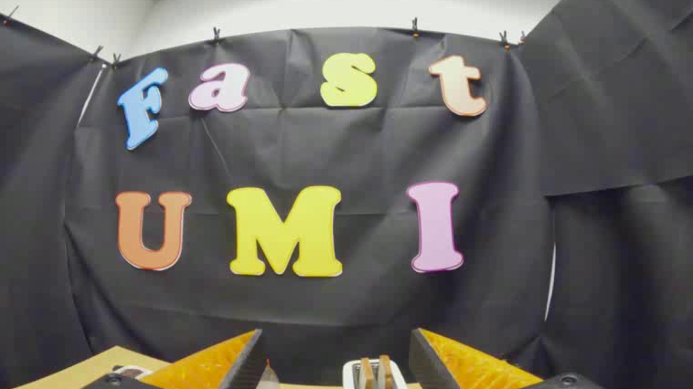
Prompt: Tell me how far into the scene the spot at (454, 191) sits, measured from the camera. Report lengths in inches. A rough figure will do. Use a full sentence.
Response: From the viewpoint of this photo, the spot at (454, 191) is 35 inches away.

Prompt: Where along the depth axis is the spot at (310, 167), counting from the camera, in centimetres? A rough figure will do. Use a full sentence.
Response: The camera sees the spot at (310, 167) at a depth of 92 centimetres.

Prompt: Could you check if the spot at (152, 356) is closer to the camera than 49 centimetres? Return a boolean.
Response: False

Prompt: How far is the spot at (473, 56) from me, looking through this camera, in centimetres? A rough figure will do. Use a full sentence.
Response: Seen from the camera, the spot at (473, 56) lies at a depth of 105 centimetres.

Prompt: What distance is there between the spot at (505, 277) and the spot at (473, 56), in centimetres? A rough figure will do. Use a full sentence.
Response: The distance separating the spot at (505, 277) and the spot at (473, 56) is roughly 102 centimetres.

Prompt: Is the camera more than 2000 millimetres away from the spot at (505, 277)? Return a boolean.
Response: False

